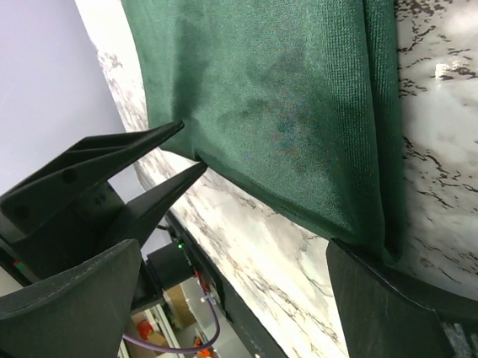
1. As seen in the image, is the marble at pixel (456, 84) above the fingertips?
Yes.
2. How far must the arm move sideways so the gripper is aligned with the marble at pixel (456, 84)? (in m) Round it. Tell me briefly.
That's 0.06 metres to the right.
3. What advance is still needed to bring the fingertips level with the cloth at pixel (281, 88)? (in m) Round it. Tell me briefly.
0.04 metres.
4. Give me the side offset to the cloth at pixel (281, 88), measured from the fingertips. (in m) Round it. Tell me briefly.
0.02 metres to the right or so.
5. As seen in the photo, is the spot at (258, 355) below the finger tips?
Yes.
